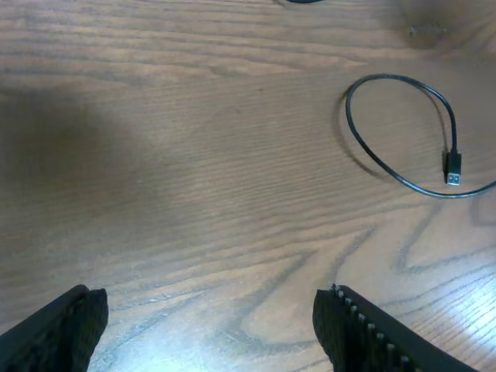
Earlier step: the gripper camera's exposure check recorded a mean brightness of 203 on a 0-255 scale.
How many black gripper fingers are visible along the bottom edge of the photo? Two black gripper fingers are visible along the bottom edge.
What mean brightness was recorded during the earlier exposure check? The recorded mean brightness was 203 on a 0-255 scale.
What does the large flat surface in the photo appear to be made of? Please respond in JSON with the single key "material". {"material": "wood"}
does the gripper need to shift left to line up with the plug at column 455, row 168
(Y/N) N
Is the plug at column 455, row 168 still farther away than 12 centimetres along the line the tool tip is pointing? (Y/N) Y
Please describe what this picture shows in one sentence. The picture shows a brown wood-grain tabletop with a curved black cable ending in a USB-style connector on the right, and dark gripper fingers at the bottom edge.
